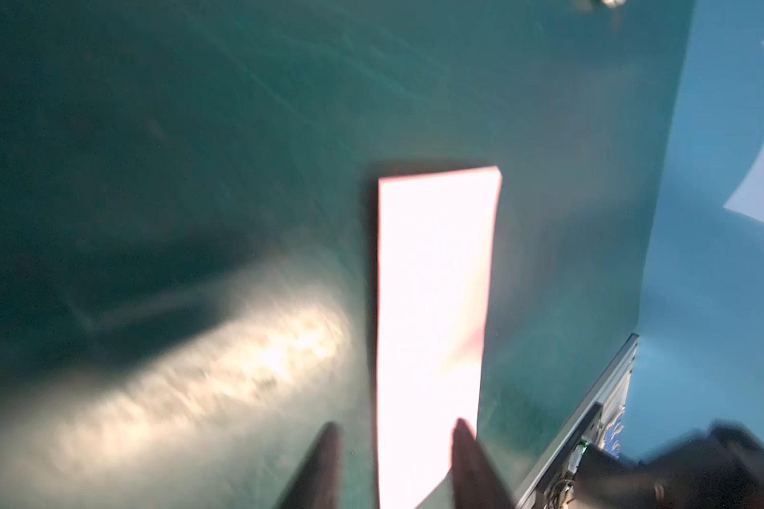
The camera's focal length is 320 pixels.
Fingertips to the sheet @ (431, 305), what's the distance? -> about 9.9 cm
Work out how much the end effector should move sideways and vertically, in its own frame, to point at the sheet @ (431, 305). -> 2.4 cm to the right and 2.6 cm down
